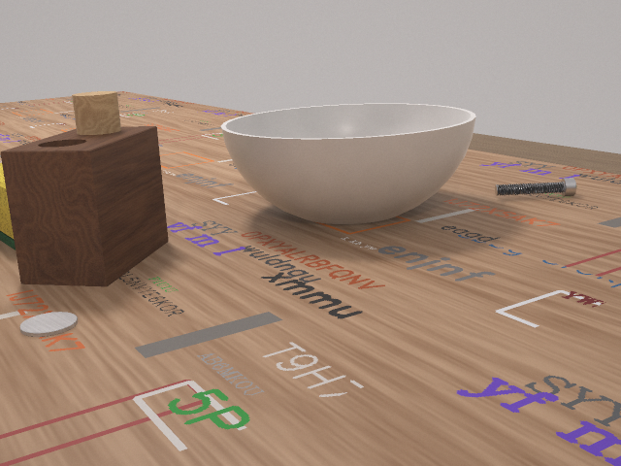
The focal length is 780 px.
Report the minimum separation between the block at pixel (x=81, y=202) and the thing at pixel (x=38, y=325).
3.9 cm
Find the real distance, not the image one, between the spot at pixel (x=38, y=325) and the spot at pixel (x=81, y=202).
7.0 cm
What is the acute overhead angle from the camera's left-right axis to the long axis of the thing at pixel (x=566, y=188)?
0°
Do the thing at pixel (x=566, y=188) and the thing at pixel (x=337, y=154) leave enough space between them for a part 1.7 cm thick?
yep
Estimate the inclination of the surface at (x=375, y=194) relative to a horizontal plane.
53°
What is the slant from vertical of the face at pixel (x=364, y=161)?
18°
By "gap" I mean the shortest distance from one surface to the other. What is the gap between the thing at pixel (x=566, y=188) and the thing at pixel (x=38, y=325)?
29.9 cm
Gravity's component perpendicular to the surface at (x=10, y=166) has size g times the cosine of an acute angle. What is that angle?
90°
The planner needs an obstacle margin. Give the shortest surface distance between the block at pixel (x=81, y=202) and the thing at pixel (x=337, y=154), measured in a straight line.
4.4 cm
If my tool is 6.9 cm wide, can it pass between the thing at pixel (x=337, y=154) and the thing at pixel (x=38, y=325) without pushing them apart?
yep
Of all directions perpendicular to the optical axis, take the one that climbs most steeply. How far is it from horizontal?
74°
